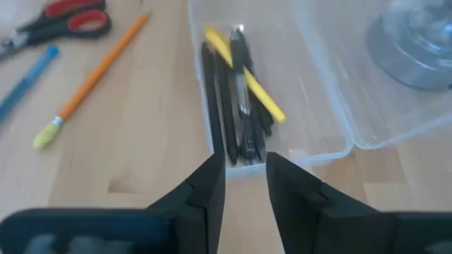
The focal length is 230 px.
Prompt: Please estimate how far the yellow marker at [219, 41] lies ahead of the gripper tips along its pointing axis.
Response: 176 mm.

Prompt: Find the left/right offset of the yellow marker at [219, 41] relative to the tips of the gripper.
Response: Left by 19 mm.

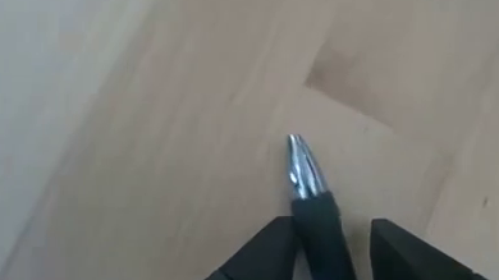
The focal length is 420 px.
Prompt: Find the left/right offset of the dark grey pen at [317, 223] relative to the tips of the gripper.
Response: Left by 4 mm.

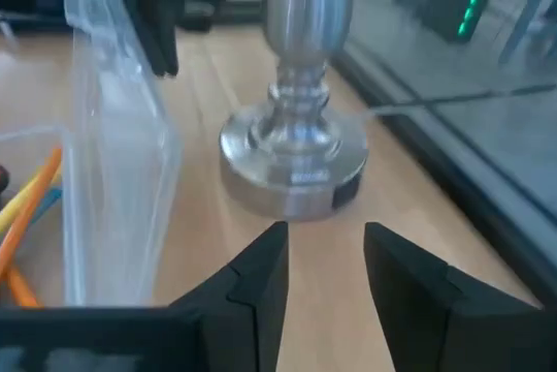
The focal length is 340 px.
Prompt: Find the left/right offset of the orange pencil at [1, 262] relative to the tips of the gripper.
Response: Left by 187 mm.

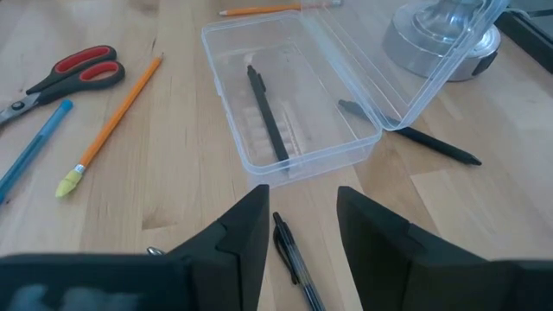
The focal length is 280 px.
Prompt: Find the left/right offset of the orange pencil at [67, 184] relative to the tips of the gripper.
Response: Left by 187 mm.

